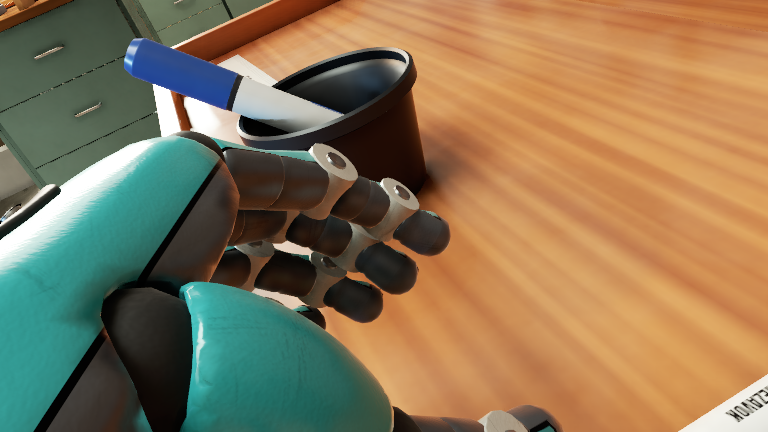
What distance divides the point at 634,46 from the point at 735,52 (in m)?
0.054

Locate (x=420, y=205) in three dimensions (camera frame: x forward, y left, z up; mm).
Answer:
(277, -17, 5)

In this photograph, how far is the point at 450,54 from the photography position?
0.421 metres

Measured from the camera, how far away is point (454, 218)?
10.22 inches

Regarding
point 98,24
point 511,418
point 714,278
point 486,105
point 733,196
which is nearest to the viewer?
point 511,418

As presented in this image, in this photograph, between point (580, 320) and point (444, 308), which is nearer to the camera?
point (580, 320)

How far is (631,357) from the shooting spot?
0.570 feet

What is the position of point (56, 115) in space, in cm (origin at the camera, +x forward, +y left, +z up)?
(229.1, 123.5, 37.9)

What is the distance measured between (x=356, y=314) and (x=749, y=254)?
0.133 metres

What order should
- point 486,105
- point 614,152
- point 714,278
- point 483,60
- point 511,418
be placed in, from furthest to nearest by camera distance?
1. point 483,60
2. point 486,105
3. point 614,152
4. point 714,278
5. point 511,418

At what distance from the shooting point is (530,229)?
236 mm

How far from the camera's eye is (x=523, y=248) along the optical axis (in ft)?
0.749

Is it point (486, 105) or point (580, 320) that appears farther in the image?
point (486, 105)

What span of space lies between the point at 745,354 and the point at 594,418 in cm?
4.4

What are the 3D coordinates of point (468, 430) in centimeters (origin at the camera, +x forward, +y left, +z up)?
(8.1, -1.1, -2.9)

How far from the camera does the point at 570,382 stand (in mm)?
174

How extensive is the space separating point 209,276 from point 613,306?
153 millimetres

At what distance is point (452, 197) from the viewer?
273mm

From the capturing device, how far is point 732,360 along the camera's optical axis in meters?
0.162

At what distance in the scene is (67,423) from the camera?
1.79 inches

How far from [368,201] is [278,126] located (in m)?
0.177

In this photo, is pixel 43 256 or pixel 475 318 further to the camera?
pixel 475 318

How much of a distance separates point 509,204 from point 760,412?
0.442 feet
